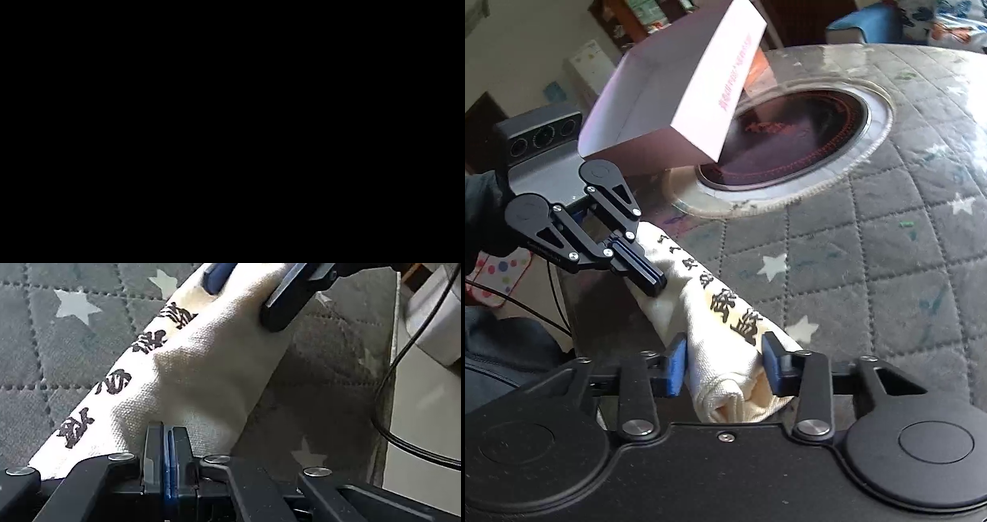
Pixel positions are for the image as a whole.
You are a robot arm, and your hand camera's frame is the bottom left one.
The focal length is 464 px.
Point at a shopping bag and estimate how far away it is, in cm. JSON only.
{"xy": [196, 354], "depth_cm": 19.5}
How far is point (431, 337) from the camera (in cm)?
168.2
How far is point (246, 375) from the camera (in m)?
0.217
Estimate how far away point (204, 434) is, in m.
0.191
